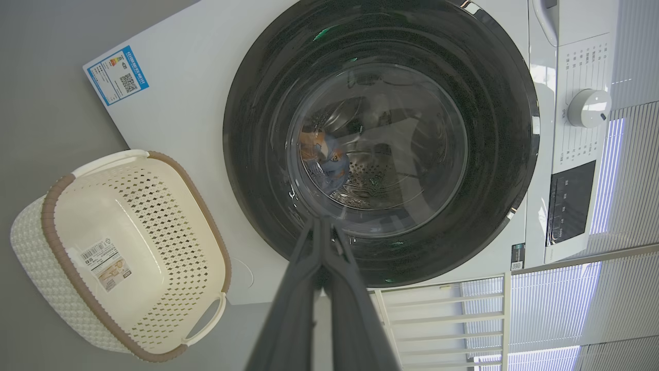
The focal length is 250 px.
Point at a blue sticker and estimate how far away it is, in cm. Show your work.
Position in the image: (115, 73)
Endpoints: (107, 57), (128, 96)
Apparent span = sqrt((128 - 107)**2 + (96 - 57)**2) = 44 px
Real span ~ 6.9 cm
Depth = focal length * real span / apparent span = 250 * 6.9 / 44 = 39.2 cm
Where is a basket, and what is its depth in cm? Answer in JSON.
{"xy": [117, 245], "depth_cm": 41.8}
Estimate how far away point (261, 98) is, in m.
0.358
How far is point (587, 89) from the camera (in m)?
0.313
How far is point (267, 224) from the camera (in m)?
0.425
